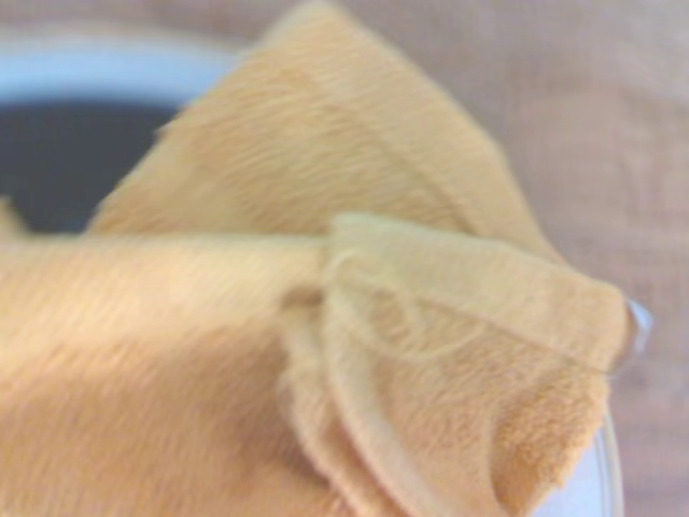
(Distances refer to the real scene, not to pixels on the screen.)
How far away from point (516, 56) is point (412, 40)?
0.110ft

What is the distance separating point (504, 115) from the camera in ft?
0.663

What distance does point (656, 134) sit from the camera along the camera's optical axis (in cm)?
21.1

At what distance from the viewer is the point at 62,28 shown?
0.180 meters

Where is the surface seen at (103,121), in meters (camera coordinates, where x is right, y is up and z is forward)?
(-0.064, 0.036, 0.165)

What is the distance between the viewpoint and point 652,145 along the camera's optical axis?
0.210 meters

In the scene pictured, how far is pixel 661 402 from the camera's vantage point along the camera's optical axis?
0.670 ft

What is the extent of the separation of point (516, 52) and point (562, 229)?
58mm

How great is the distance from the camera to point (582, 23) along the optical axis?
20.9cm

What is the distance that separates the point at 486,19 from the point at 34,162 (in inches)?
5.41

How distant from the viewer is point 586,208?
0.204m

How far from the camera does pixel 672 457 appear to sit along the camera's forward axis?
8.01 inches

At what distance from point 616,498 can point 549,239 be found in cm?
8.0

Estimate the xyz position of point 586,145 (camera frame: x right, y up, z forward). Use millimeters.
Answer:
(74, 37, 206)

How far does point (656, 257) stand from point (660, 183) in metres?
0.024

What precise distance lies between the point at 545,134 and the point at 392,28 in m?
0.058

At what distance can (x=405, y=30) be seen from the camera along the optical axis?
7.82 inches

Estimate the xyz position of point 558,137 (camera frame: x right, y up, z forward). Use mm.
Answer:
(64, 39, 205)
